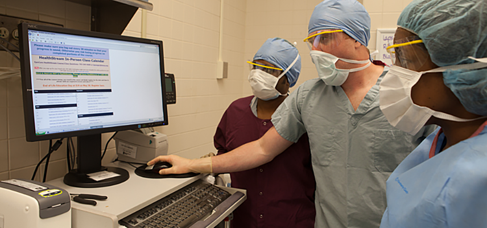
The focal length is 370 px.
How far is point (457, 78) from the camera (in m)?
0.75
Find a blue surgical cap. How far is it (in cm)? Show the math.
Location: (281, 57)
Edges: (264, 42), (298, 73)
Size in the image = √((298 − 264)² + (73 − 42)²) = 46 px
Real size ≈ 19.6 cm
Depth = focal length × real size ÷ size in the image = 370 × 19.6 ÷ 46 = 157.7 cm
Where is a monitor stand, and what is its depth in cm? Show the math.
Location: (91, 165)
Edges: (78, 137), (106, 186)
Size in the image = √((106 − 78)² + (186 − 137)²) = 56 px
Real size ≈ 19.0 cm
Depth = focal length × real size ÷ size in the image = 370 × 19.0 ÷ 56 = 125.5 cm
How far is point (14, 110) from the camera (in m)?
1.26
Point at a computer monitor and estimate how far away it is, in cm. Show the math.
Location: (89, 90)
Edges: (20, 48), (166, 123)
Size in the image = √((166 − 20)² + (123 − 48)²) = 164 px
Real size ≈ 52.3 cm
Depth = focal length × real size ÷ size in the image = 370 × 52.3 ÷ 164 = 118.0 cm
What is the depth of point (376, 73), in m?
1.26
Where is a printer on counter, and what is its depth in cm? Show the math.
Location: (140, 145)
Edges: (115, 146), (167, 143)
Size in the image = √((167 − 115)² + (146 − 143)²) = 52 px
Real size ≈ 20.3 cm
Depth = focal length × real size ÷ size in the image = 370 × 20.3 ÷ 52 = 144.4 cm
